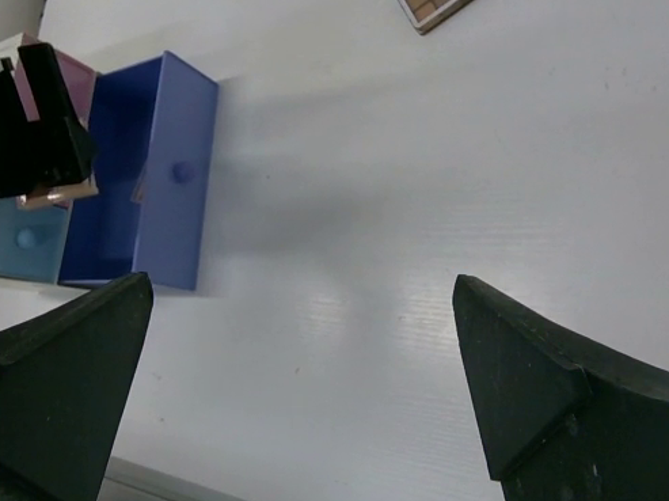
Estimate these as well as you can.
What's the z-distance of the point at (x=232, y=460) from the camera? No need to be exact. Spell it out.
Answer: forty-six centimetres
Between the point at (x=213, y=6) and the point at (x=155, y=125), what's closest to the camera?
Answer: the point at (x=155, y=125)
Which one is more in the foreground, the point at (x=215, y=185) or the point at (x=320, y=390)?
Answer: the point at (x=320, y=390)
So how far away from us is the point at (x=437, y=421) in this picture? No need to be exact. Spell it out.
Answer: thirty-eight centimetres
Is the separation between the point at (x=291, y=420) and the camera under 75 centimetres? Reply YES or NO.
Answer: YES
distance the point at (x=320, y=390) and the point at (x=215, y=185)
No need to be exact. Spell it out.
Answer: twenty-three centimetres
